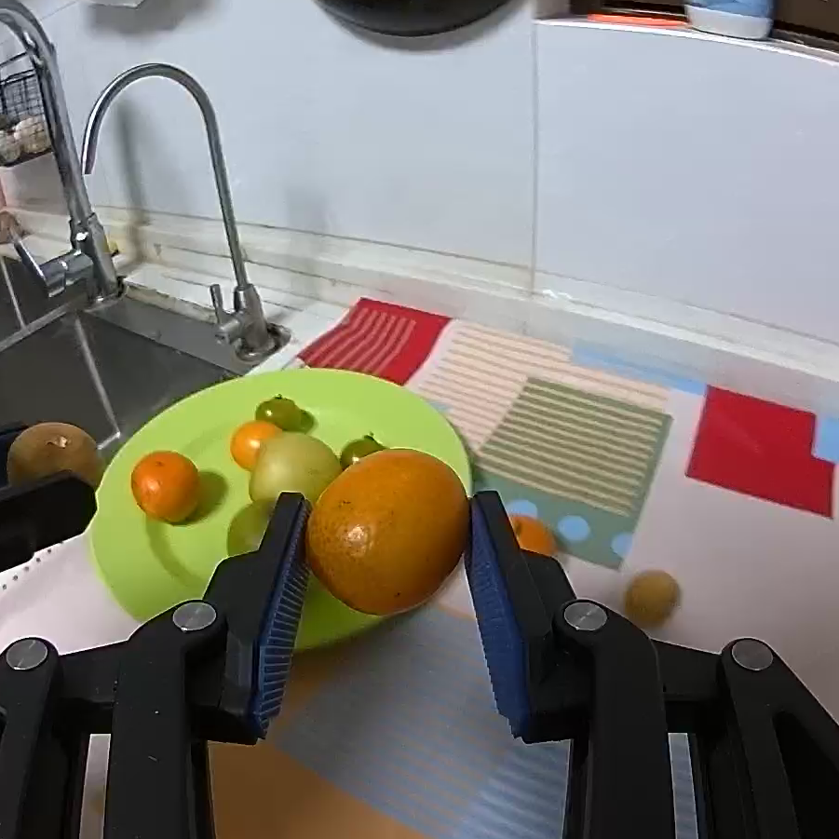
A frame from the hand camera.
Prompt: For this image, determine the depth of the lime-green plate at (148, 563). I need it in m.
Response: Roughly 0.273 metres.

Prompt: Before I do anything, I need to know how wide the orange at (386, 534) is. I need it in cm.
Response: Around 2.9 centimetres, I'd say.

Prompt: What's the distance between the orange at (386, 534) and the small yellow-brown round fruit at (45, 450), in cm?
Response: ~10.1 centimetres

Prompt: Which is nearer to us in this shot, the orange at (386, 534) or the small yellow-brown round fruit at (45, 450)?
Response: The orange is closest.

